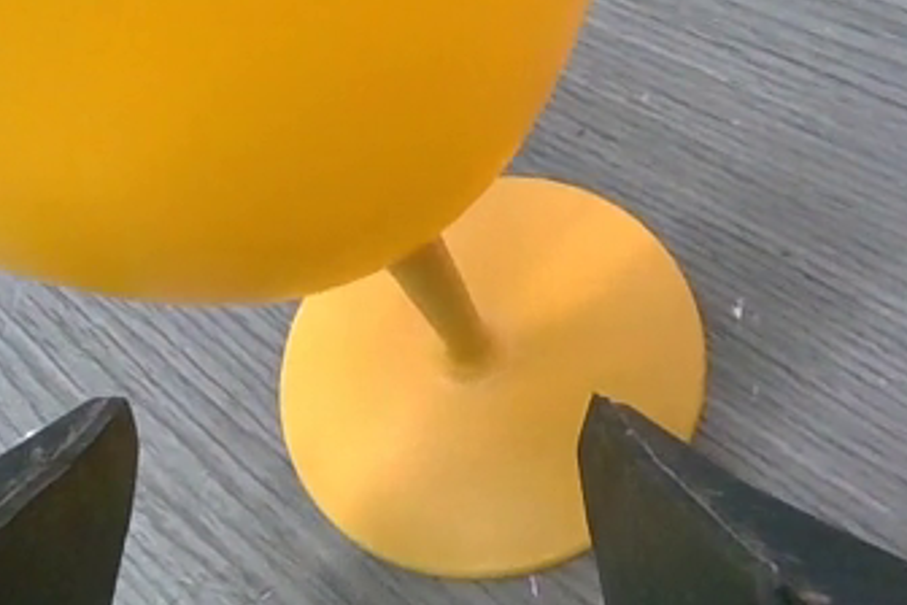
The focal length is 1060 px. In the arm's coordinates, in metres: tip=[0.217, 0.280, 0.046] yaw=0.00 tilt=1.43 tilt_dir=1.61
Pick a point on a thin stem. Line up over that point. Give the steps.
Thin stem: pixel (427, 274)
Where the gripper would land: (412, 500)
Error right in the picture ≈ 0.013 m
Error up in the picture ≈ 0.016 m
Picture right, in the arm's axes = (cos(yaw), sin(yaw)) = (cos(0.00), sin(0.00)) = (1.000, 0.000)
Picture up, in the arm's axes = (-sin(yaw), cos(yaw)) = (0.000, 1.000)
Move = error right × picture right + error up × picture up = 0.013 × (1.000, 0.000) + 0.016 × (0.000, 1.000) = (0.013, 0.016) m
Target = tip + move = (0.217, 0.280) + (0.013, 0.016) = (0.230, 0.296) m
Distance to move = √(0.013² + 0.016²) = 0.021 m
Lined up to begin with (within 0.02 m)? 0.021 ≥ 0.02, so no
